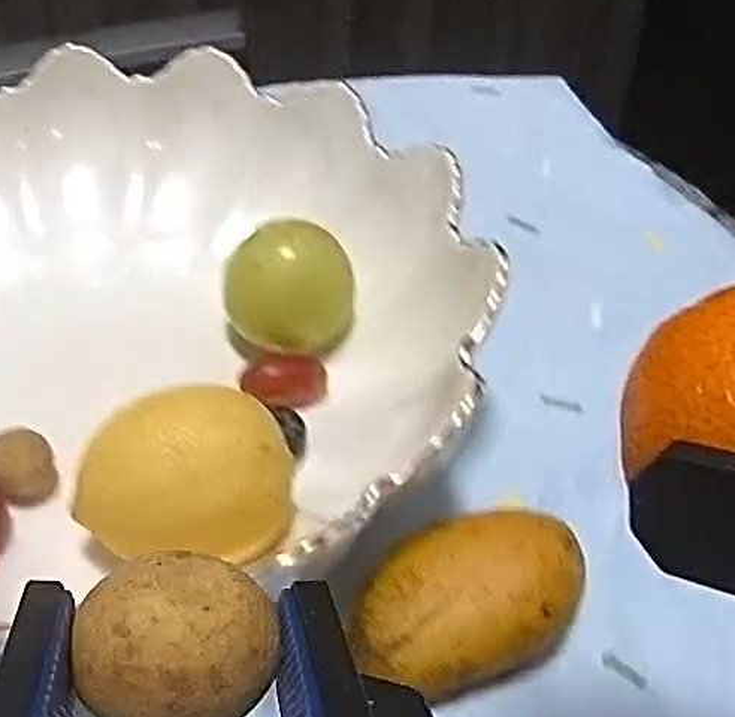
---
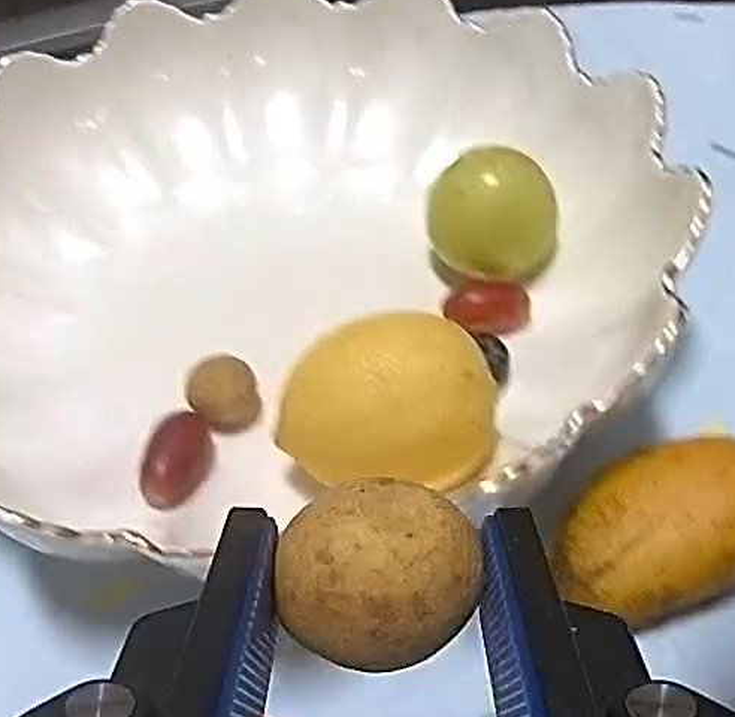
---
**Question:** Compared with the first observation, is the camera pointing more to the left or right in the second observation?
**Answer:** left

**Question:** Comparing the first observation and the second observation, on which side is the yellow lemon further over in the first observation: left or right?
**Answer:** left

